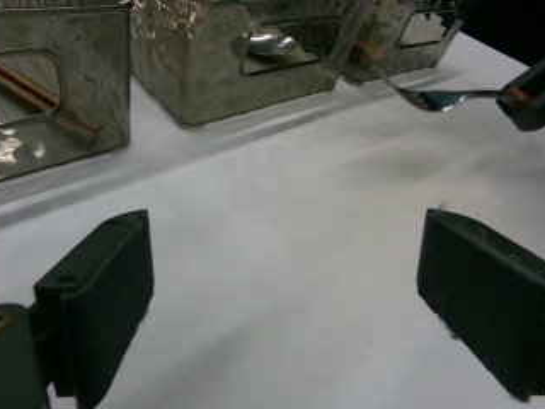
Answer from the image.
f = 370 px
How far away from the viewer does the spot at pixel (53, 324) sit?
2.4 inches.
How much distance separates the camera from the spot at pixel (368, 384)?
5.7 inches.
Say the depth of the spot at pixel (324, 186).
8.7 inches.
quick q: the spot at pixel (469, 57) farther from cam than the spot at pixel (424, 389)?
Yes.
